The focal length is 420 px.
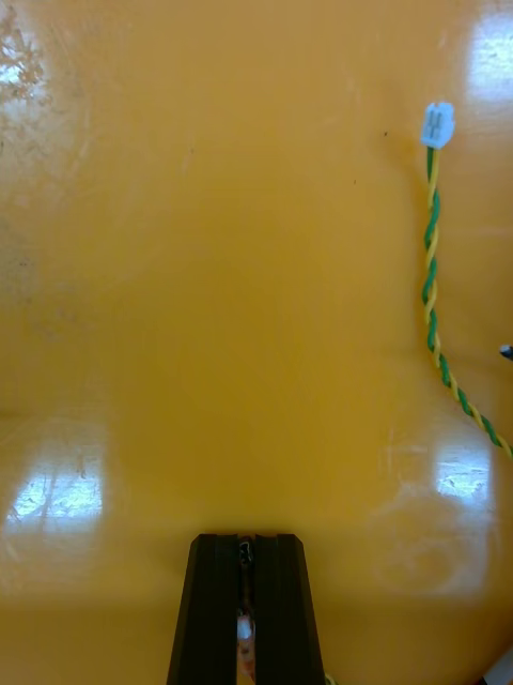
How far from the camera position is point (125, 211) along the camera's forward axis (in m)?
0.08

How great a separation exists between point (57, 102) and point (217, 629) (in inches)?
3.88

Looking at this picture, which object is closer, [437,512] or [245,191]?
[245,191]

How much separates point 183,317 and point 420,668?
0.367 ft

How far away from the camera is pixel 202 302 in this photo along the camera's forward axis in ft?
0.27

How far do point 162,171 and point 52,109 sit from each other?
0.02 m

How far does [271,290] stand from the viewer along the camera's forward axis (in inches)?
3.19

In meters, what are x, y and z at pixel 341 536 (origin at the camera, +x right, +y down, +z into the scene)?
(0.022, 0.046, 0.098)

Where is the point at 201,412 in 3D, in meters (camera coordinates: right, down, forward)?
(-0.010, 0.015, 0.089)

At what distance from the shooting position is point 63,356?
86 millimetres

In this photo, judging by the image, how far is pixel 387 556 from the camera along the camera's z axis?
0.10m

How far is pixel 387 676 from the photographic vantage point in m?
0.11

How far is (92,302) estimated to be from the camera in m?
0.08

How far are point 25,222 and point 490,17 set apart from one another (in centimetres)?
8.6

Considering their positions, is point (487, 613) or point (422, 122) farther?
point (487, 613)

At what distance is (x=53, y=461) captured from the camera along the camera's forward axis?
93mm

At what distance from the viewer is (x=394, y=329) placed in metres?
0.08

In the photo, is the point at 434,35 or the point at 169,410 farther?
the point at 169,410

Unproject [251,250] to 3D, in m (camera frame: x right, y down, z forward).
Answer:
(0.001, -0.017, 0.079)

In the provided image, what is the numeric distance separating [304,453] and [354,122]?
6.5cm

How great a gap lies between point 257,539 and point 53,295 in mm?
70
